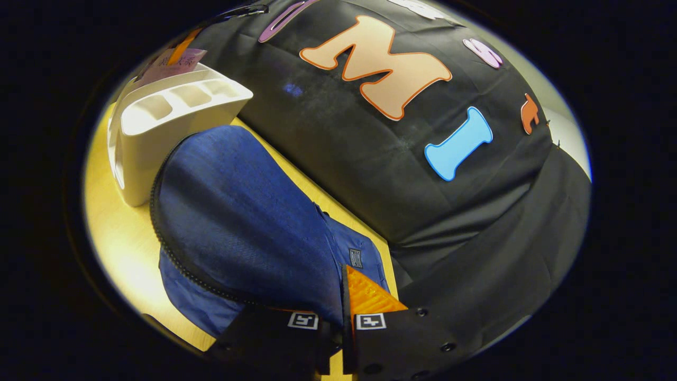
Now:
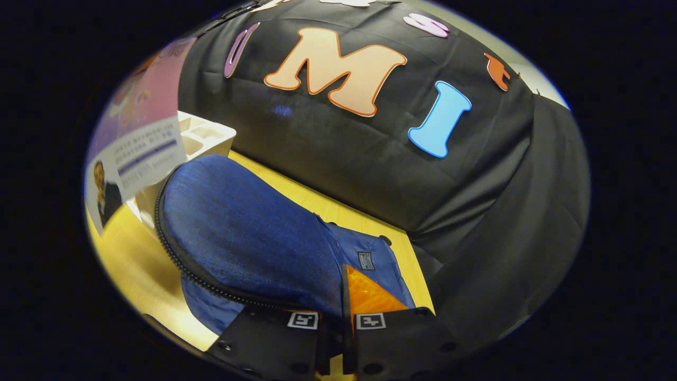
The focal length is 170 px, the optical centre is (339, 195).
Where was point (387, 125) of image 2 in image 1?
[407, 134]
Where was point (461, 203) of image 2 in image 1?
[448, 227]
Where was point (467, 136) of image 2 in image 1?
[477, 167]
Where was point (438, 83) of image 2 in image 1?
[470, 109]
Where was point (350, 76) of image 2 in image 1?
[390, 74]
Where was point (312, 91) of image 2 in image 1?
[346, 77]
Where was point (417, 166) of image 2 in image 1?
[421, 181]
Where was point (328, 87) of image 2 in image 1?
[363, 78]
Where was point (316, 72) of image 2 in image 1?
[357, 60]
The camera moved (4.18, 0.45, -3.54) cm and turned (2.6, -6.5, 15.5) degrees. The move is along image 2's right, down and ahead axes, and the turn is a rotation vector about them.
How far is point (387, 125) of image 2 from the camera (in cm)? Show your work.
In image 1: (407, 134)
Lens distortion: too large to triangulate
Estimated depth ~ 44.4 cm
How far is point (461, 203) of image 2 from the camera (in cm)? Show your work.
In image 1: (448, 227)
Lens distortion: too large to triangulate
Estimated depth ~ 54.7 cm
